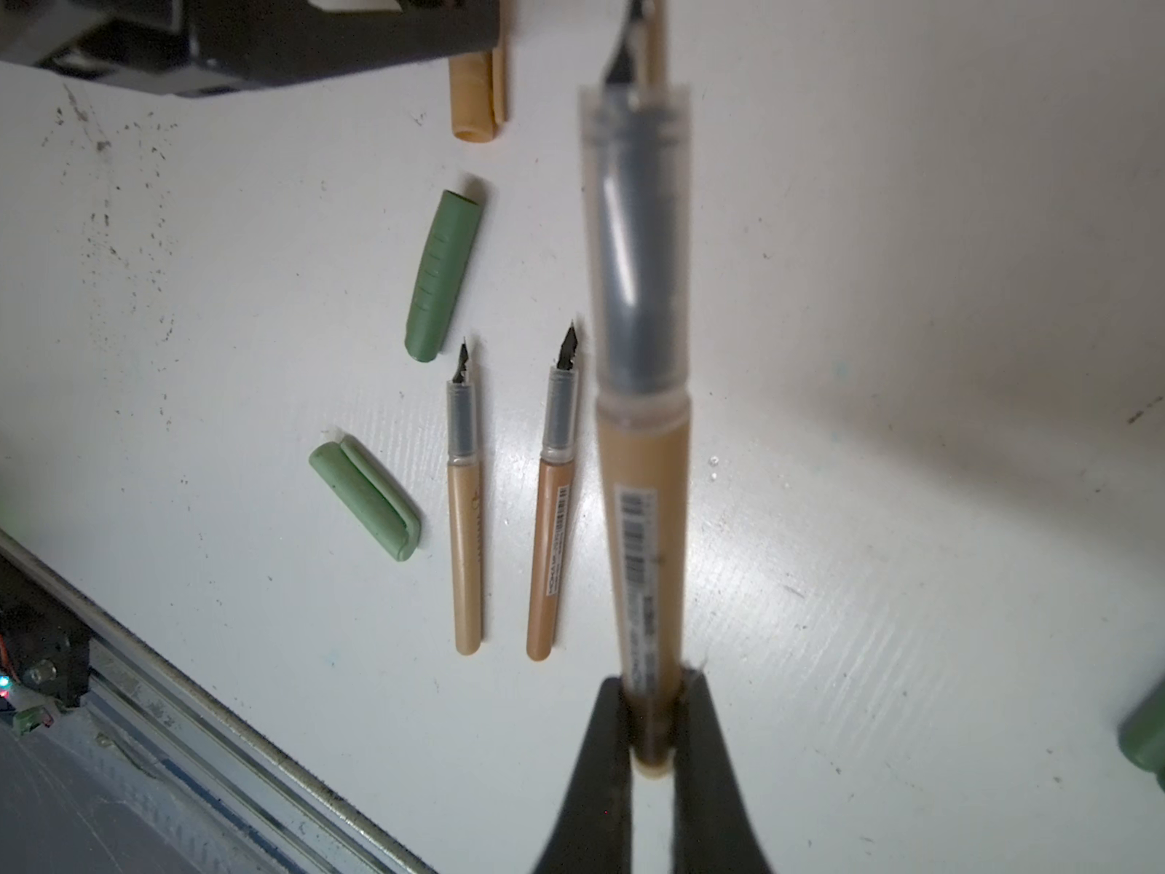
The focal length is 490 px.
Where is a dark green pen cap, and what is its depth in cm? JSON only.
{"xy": [459, 213], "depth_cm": 16.7}
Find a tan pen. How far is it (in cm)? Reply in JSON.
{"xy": [556, 453], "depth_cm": 17.5}
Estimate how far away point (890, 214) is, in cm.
13.7
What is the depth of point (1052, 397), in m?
0.134
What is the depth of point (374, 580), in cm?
22.9
